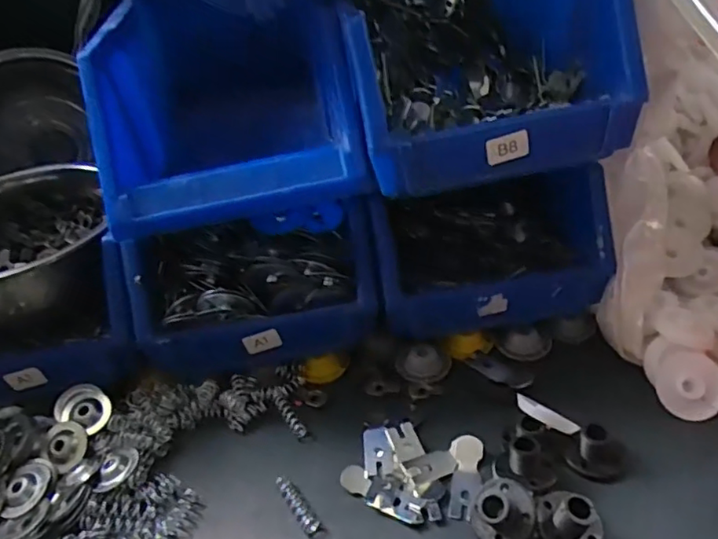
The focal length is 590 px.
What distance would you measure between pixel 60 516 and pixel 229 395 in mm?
148

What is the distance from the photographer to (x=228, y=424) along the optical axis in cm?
49.0

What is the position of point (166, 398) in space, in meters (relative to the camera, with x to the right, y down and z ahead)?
(-0.163, 0.109, 0.498)

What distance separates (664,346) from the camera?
1.568 feet

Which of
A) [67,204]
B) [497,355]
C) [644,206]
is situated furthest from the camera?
[67,204]

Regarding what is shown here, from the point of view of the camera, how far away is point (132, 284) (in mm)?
482

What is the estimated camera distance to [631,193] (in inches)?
18.83

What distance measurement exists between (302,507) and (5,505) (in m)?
0.220

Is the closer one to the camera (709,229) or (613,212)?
(613,212)

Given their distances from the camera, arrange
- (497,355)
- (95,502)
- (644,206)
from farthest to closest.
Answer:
(497,355), (644,206), (95,502)

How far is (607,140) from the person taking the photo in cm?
42.8

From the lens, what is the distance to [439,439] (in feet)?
1.485

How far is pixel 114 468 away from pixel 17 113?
449 mm

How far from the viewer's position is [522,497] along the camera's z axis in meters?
0.390

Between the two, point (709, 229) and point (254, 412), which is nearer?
point (254, 412)

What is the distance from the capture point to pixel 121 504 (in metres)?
0.426

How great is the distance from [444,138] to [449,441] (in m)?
0.226

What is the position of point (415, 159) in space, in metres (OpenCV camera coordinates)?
(0.040, -0.078, 0.417)

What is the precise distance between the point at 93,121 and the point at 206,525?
0.304 m

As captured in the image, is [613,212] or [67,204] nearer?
[613,212]

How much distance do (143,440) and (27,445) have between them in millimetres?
89

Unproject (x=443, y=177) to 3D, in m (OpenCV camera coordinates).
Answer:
(0.061, -0.066, 0.428)

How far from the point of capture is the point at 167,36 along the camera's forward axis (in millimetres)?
660
